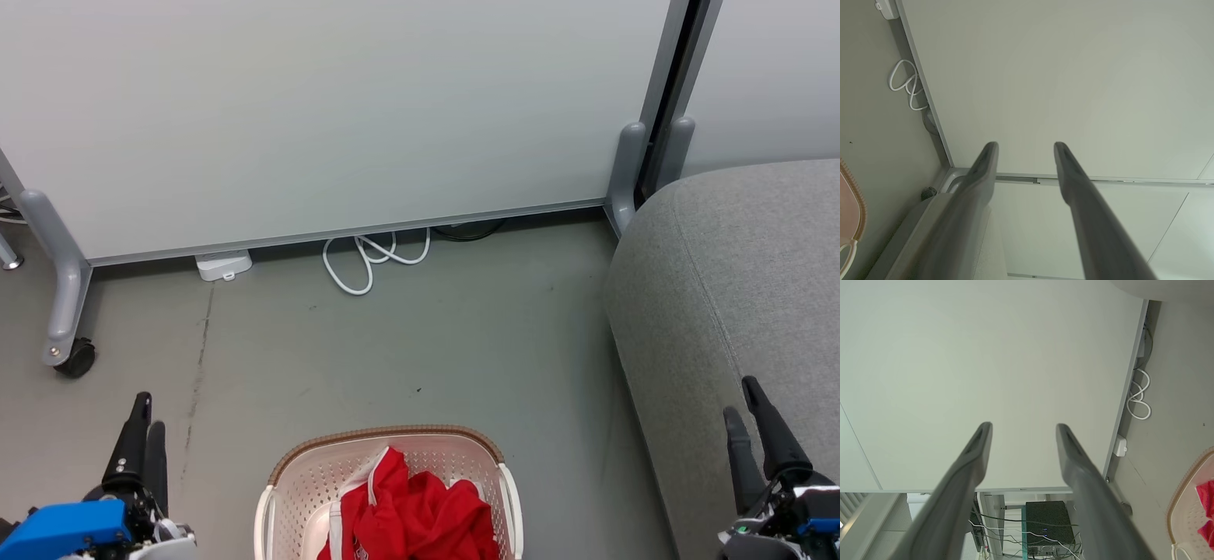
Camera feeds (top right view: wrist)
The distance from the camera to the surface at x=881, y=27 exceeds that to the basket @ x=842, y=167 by 24.2 cm.
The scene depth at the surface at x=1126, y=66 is 60.4 cm.
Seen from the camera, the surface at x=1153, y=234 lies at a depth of 105.2 cm.
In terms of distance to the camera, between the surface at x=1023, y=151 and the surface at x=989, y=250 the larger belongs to the surface at x=1023, y=151.
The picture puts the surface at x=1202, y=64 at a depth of 57.1 cm.
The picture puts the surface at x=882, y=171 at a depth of 61.6 cm.
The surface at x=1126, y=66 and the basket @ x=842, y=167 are 77.3 cm apart.
